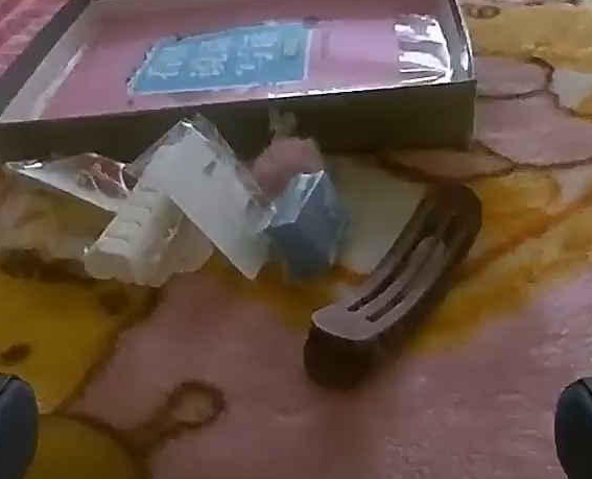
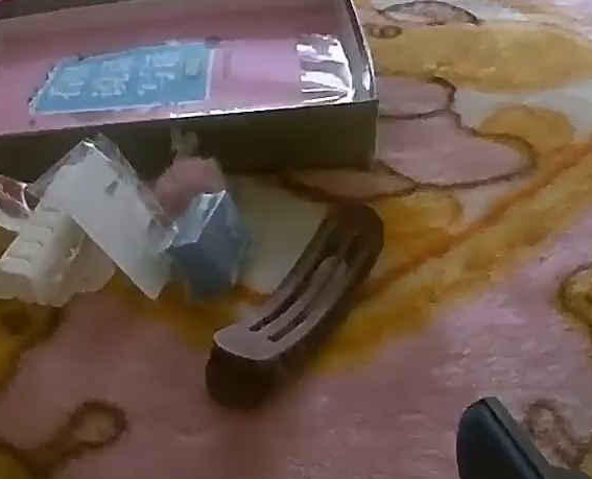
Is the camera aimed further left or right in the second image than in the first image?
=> right
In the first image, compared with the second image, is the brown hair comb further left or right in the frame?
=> right
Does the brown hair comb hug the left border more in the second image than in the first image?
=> yes
